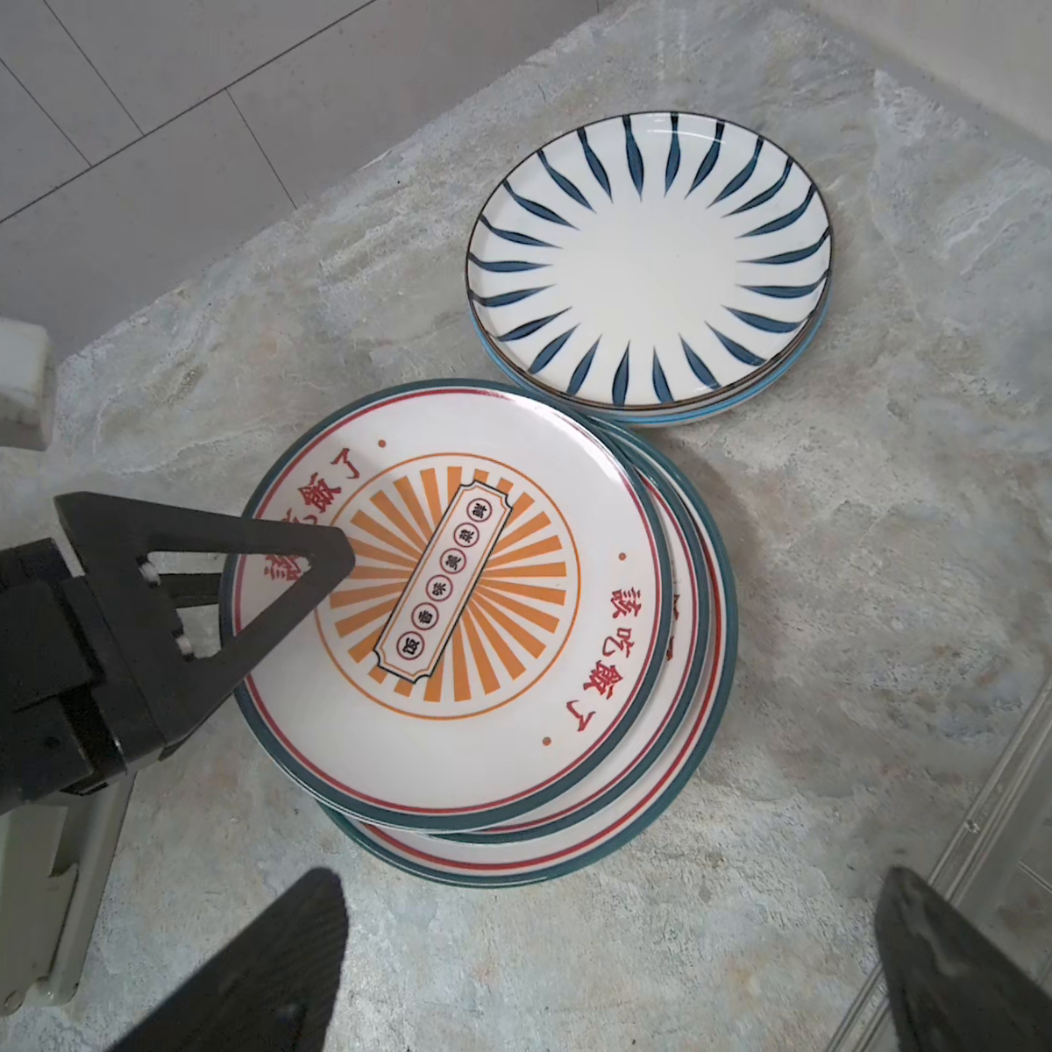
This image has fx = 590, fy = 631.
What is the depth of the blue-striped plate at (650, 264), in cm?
34.0
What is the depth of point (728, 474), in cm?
30.6
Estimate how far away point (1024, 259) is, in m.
0.34
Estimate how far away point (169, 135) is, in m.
0.39
